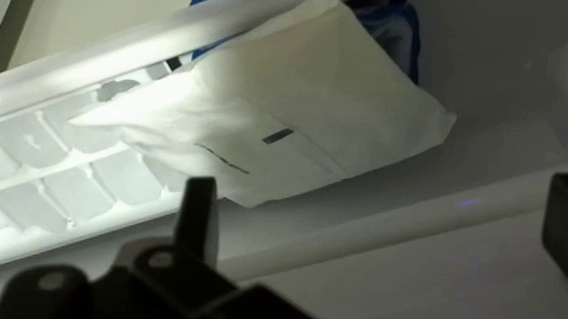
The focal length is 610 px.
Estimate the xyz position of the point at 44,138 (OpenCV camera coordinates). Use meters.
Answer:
(-0.134, -0.012, 0.340)

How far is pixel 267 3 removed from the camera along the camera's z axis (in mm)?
280

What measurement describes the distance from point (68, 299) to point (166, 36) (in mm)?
202

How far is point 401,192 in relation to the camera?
1.172 ft

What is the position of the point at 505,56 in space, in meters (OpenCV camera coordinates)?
(0.123, -0.058, 0.341)

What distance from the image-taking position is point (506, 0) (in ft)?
1.029

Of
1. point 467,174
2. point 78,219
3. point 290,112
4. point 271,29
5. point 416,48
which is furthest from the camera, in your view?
point 78,219

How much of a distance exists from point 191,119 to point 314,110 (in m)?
0.057

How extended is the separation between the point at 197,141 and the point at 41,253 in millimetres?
205

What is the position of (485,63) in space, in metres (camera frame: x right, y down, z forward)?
(0.114, -0.054, 0.347)

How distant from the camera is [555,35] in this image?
317mm

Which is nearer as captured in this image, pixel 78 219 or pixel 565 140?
pixel 565 140

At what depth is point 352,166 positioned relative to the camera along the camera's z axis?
0.333 meters

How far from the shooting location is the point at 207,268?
0.112m

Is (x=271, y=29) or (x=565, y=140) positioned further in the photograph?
(x=565, y=140)

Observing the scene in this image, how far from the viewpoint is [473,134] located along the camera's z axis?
0.362 metres

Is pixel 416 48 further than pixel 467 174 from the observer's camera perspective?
No

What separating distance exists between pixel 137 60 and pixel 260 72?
0.235ft

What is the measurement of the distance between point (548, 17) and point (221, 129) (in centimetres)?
17.8

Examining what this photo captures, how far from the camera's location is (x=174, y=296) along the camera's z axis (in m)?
0.104

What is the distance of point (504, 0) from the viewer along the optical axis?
314 millimetres

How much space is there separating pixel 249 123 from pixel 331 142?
4.7 centimetres

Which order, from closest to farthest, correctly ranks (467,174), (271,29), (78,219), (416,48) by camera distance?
1. (271,29)
2. (416,48)
3. (467,174)
4. (78,219)
